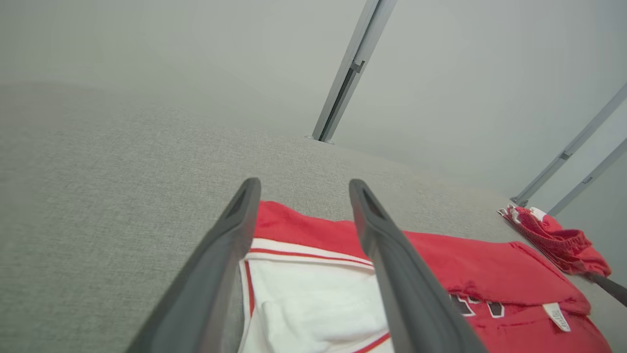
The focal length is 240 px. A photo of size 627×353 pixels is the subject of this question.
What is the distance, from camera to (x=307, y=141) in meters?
0.448

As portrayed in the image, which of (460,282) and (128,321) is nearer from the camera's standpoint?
(128,321)

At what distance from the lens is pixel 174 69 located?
24.43 inches

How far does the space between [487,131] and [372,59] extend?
0.554m

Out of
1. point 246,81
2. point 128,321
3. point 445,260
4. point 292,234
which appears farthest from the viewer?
point 246,81

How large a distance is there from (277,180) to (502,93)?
902 millimetres

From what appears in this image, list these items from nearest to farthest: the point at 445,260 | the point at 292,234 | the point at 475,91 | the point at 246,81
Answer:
the point at 292,234 → the point at 445,260 → the point at 246,81 → the point at 475,91

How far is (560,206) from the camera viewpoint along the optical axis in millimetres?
1060

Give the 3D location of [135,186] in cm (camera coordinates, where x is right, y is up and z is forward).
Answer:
(-16.9, -1.8, 22.4)

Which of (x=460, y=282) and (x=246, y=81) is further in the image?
(x=246, y=81)

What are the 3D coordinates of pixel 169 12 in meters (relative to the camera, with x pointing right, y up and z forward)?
(-0.338, 0.362, 0.550)

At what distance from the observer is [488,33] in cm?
69.1

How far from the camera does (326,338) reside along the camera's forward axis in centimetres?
15.7

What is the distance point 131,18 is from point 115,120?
40.7cm

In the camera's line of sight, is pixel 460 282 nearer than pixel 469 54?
Yes

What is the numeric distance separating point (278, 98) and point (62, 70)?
55.0 centimetres

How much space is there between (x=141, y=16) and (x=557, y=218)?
1.717 meters

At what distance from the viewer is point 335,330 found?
16.2cm

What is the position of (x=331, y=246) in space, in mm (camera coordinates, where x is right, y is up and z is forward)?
(17, -74, 224)

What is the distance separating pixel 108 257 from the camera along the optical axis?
16.7 cm

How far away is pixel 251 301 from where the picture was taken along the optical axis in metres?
0.173

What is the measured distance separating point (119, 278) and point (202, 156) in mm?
166

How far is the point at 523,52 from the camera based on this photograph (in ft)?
2.420
